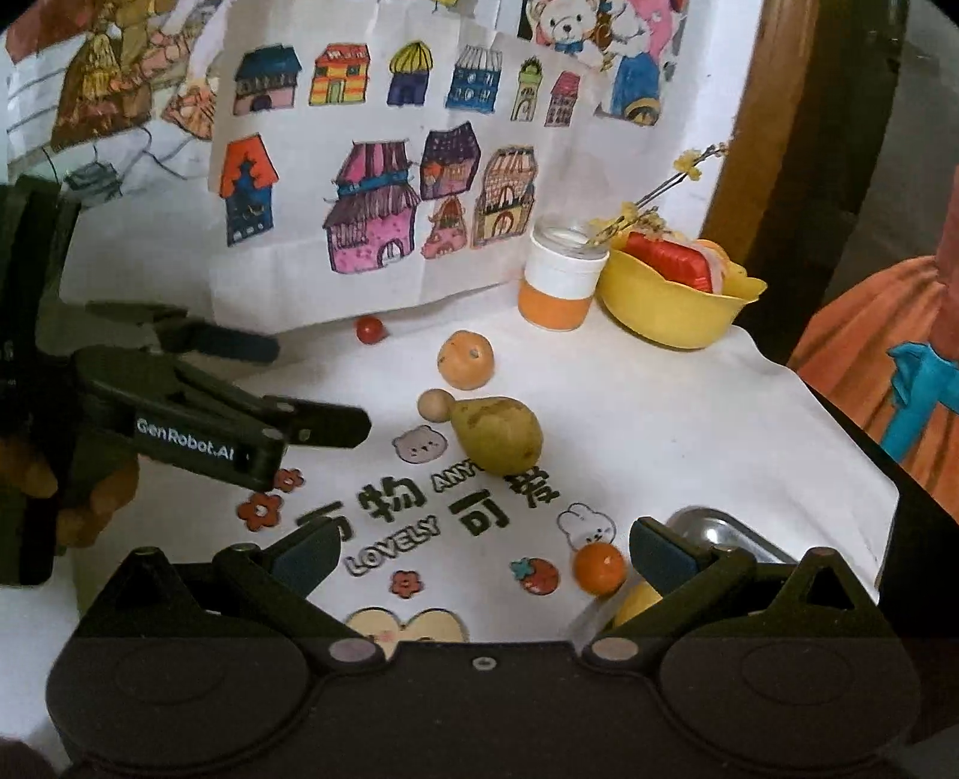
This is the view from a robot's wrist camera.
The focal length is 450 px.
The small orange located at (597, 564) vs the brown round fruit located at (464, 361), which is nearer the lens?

small orange

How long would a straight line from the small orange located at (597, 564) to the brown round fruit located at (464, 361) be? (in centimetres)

18.7

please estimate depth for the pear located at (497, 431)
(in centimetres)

28.5

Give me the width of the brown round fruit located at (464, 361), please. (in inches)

1.8

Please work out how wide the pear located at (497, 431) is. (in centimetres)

5.5

